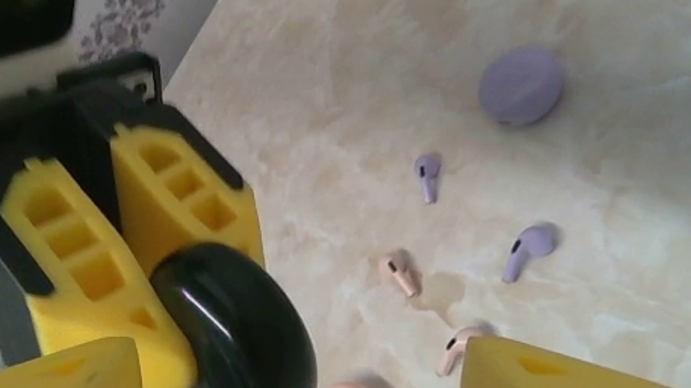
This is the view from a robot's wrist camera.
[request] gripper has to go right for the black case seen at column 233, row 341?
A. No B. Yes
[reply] A
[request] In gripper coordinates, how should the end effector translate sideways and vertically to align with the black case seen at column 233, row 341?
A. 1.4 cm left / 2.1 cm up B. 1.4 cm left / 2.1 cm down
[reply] B
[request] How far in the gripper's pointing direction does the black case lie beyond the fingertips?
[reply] 2.6 cm
